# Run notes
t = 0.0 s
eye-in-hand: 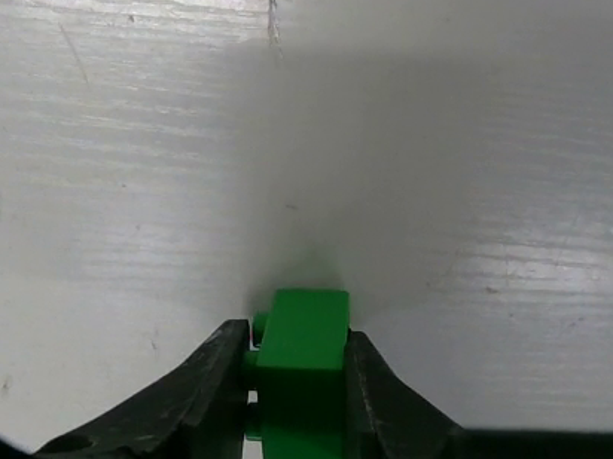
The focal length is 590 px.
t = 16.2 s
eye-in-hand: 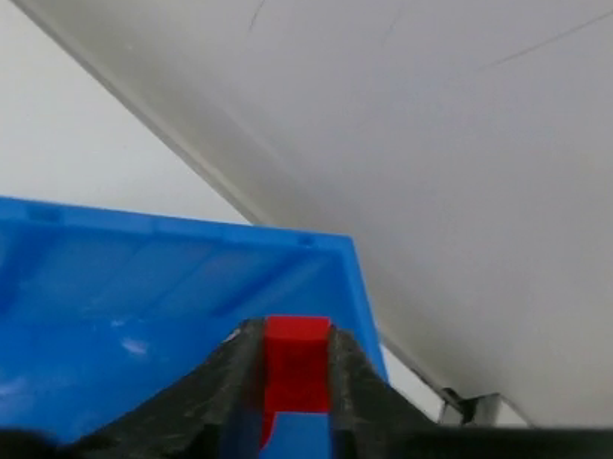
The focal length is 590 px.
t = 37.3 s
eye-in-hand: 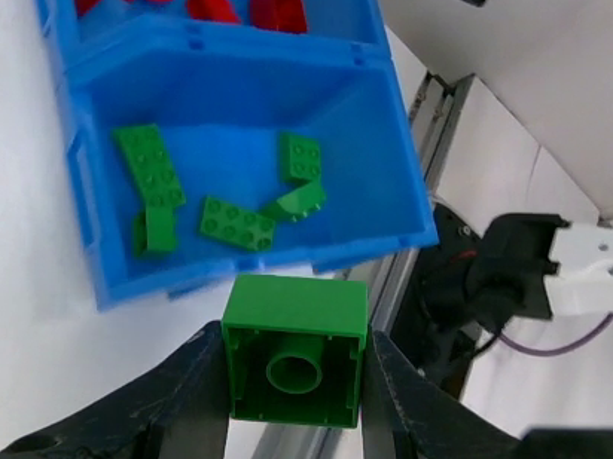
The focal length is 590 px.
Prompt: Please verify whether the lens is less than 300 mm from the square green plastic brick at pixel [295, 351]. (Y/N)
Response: Y

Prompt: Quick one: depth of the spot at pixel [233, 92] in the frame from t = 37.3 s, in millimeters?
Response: 442

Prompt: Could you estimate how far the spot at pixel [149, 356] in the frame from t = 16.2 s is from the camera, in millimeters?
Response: 351

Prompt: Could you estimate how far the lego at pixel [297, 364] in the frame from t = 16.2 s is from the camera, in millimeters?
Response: 136

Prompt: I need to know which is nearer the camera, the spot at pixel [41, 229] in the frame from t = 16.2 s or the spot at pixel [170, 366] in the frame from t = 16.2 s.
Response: spot at pixel [41, 229] in the frame from t = 16.2 s

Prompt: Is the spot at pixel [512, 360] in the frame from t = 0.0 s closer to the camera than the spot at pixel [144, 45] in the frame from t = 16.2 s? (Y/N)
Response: Y

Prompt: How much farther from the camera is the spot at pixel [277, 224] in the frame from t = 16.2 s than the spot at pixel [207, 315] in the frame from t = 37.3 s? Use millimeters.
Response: 70

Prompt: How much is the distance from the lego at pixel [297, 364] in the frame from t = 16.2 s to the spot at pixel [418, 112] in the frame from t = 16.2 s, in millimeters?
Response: 298

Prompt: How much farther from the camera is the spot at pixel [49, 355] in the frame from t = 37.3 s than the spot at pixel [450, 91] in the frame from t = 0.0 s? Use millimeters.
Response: 249

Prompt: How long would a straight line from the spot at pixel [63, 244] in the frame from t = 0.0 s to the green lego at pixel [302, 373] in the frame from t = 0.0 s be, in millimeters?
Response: 72

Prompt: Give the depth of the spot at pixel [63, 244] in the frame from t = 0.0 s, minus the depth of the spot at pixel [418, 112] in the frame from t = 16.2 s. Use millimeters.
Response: -251

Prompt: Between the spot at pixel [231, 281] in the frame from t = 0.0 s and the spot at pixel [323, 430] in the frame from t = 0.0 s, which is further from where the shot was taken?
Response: spot at pixel [231, 281] in the frame from t = 0.0 s

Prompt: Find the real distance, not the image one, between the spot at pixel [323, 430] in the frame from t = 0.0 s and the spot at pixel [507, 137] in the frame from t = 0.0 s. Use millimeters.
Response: 78

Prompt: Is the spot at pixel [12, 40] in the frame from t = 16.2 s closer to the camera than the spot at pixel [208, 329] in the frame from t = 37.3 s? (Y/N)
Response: N

